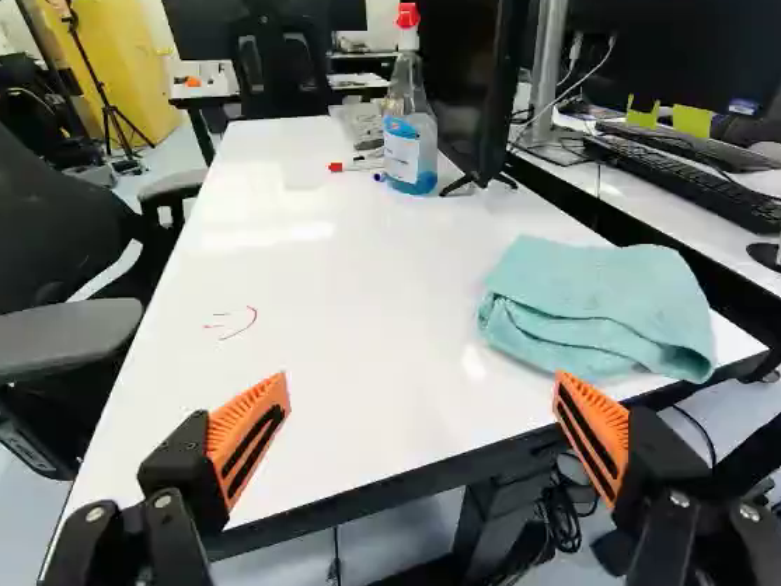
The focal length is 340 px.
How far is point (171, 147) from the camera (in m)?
3.683
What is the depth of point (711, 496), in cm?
10.1
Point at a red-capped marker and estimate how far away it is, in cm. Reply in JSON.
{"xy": [355, 167], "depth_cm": 72.0}
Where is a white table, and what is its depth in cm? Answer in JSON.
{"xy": [363, 358], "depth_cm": 31.0}
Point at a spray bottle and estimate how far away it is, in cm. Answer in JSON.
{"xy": [411, 147], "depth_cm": 56.8}
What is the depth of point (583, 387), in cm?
15.5
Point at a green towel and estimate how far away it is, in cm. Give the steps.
Location: (600, 302)
Endpoints: (480, 302), (710, 318)
Apparent size = √((710 - 480)² + (318 - 302)²) = 231 px
Real size ≈ 22.0 cm
Depth = focal length × real size / apparent size = 340 × 22.0 / 231 = 32.4 cm
